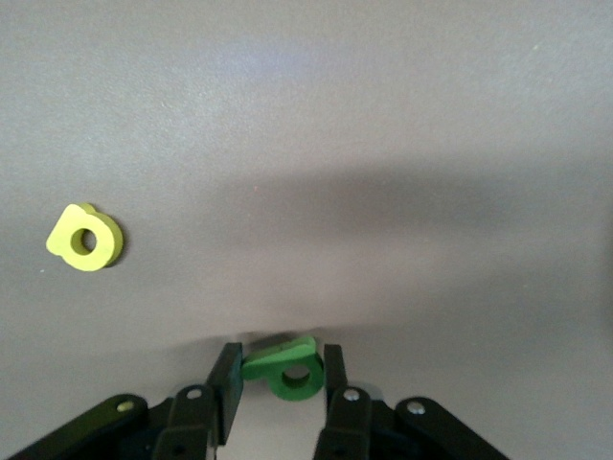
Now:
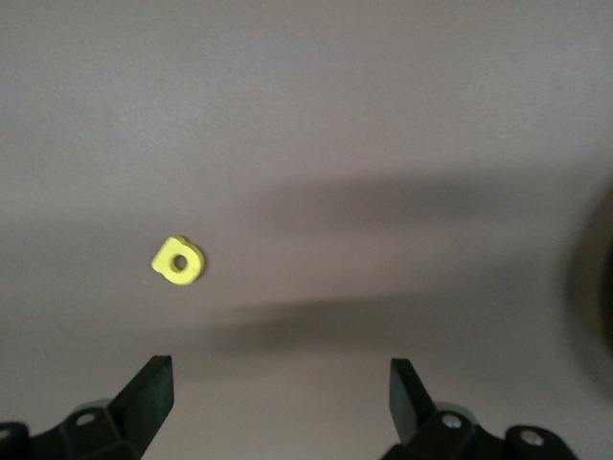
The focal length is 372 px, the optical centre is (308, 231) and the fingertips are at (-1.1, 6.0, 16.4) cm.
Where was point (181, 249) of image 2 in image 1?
[87, 221]
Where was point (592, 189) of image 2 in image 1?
out of view
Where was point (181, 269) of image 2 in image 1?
[90, 251]
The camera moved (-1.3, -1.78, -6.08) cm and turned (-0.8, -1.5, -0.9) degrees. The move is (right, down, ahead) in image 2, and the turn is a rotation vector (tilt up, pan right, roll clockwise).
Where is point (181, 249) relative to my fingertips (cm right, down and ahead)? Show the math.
In image 1: (87, 221)
Lens distortion: small
With the camera's turn undone = (87, 221) rotated by (0.8, 1.5, 0.9) degrees = (100, 213)
Disparity in x = 100 - 181 = -81 px
Pixels from centre = 100 - 308 = -208 px
Depth = (focal length * move right - pixels from centre * move ahead) / disparity = (372 * (-1.3) - (-208) * (-6.08)) / (-81) = (-483.6 - 1264.64) / (-81) = -1748.24 / (-81) = 21.6 cm
Right of the camera = (x - centre x) * depth / focal length = (181 - 308) * 21.6 / 372 = -7.4 cm
Down from the camera = (y - centre y) * depth / focal length = (249 - 231) * 21.6 / 372 = 1.0 cm
From the fingertips = (right, down, depth) - fingertips = (-7.4, 1.0, 21.6) - (-1.1, 6.0, 16.4) = (-6.3, -5.0, 5.2) cm
Would closing now pinch that exact spot? no
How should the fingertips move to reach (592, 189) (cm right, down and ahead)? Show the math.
In image 1: out of view, so can't triangulate
Depth by eye: about 20.7 cm
Right of the camera: about 16.0 cm
Down from the camera: about -2.4 cm
From the fingertips = (right, down, depth) - fingertips = (16.0, -2.4, 20.7) - (-1.1, 6.0, 16.4) = (17.1, -8.4, 4.3) cm
Would closing now pinch that exact spot? no
